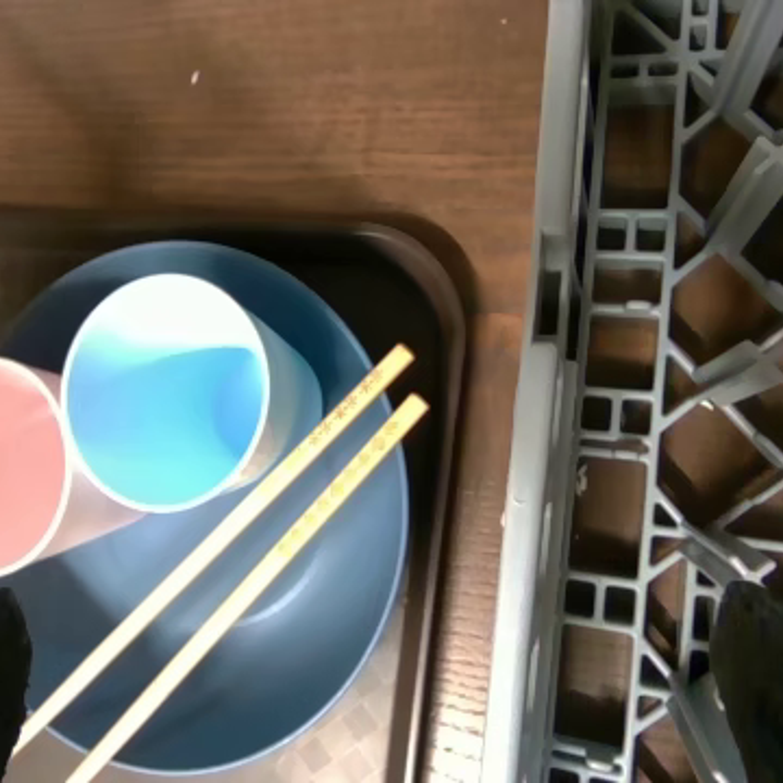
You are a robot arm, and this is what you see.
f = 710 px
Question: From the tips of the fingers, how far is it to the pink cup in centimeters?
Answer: 18.4

